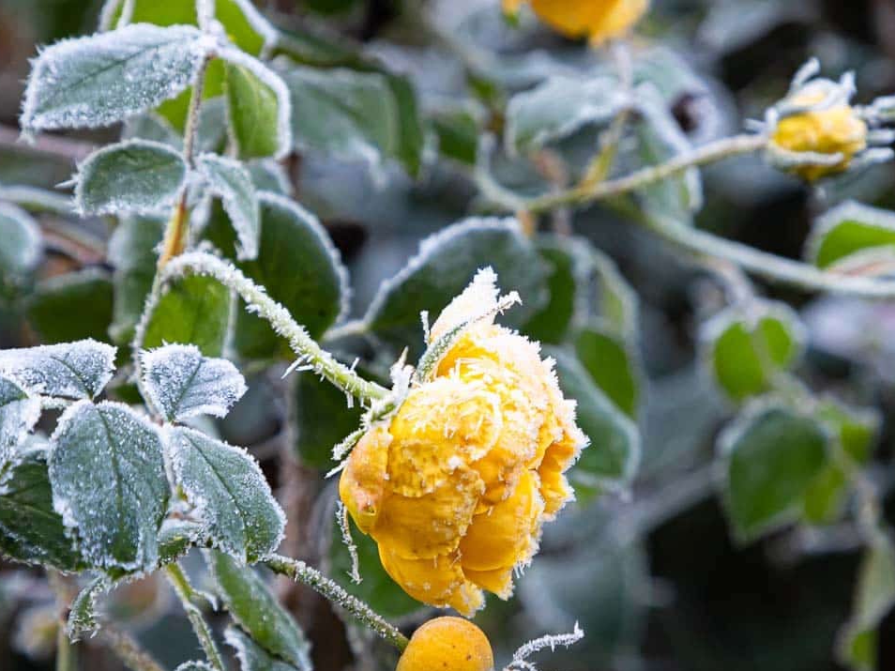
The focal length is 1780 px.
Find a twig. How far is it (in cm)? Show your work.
Location: (336, 596)
Opposite edges: (271, 555), (408, 643)
Size in the image = sqrt((408 - 271)^2 + (643 - 555)^2) = 163 px
Actual size ≈ 3.1 cm
Distance from the camera = focal length * actual size / size in the image = 1780 * 3.1 / 163 = 33.9 cm
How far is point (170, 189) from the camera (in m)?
0.364
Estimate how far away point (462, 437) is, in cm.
31.6
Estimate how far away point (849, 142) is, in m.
0.405
